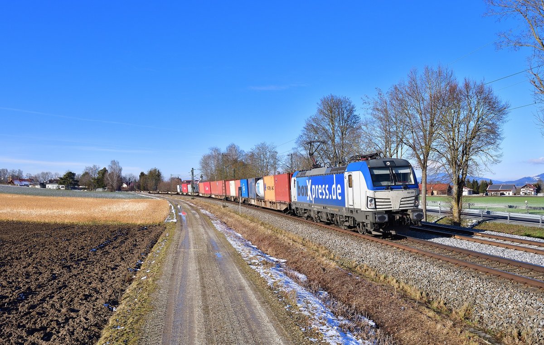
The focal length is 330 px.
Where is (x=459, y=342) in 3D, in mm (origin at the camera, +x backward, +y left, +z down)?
(-5523, -3144, 2870)

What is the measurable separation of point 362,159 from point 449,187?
35.2ft

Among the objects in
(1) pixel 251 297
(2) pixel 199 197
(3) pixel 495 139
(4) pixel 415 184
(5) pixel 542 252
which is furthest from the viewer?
(2) pixel 199 197

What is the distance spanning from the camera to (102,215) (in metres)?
31.1

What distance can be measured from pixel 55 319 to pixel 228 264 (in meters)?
5.34

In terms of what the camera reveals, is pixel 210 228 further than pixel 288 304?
Yes

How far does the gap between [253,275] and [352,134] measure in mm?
30528

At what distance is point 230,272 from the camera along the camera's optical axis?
32.8ft

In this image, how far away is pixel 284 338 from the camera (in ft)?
18.1

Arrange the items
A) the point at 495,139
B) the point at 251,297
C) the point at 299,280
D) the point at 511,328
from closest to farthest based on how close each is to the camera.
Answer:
the point at 511,328 → the point at 251,297 → the point at 299,280 → the point at 495,139

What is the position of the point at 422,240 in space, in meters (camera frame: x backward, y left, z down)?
(-13.62, -6.23, 2.83)

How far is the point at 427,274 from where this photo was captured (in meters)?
9.44

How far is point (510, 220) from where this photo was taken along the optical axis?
869 inches

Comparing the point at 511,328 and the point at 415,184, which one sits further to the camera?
the point at 415,184

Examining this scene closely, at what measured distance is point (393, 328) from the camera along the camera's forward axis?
6.12 m

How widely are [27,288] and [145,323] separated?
4934 millimetres

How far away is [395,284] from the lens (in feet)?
28.3

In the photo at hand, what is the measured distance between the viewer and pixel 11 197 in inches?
2635

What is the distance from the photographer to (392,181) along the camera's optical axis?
14.7 m

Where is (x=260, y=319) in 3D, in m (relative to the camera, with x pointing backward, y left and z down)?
(-6.32, 0.21, 2.84)

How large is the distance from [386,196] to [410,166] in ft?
7.01

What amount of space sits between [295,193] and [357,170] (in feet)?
33.8

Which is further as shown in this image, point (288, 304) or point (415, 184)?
point (415, 184)
